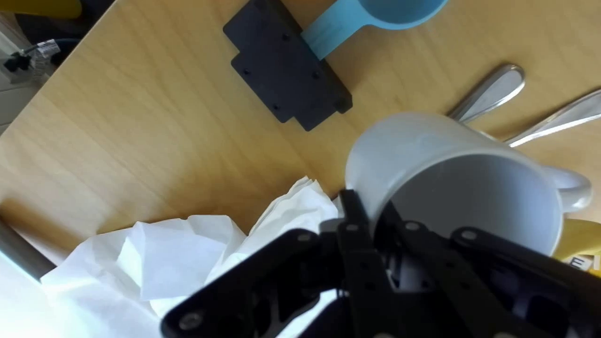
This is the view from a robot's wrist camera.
Need depth of pixel (63, 45) from the camera. A rough figure will do. approx. 0.93 meters
Please estimate how far pixel (532, 141) lies from pixel (400, 159). A rough figure will do. approx. 0.21 meters
Could you check if pixel (80, 237) is closer to the camera than 0.54 meters? (yes/no) yes
Camera distance of pixel (468, 17)? A rough figure will do. approx. 0.26 meters
What's the distance from my viewpoint to pixel (532, 141)? A rough figure will do. approx. 0.29 meters
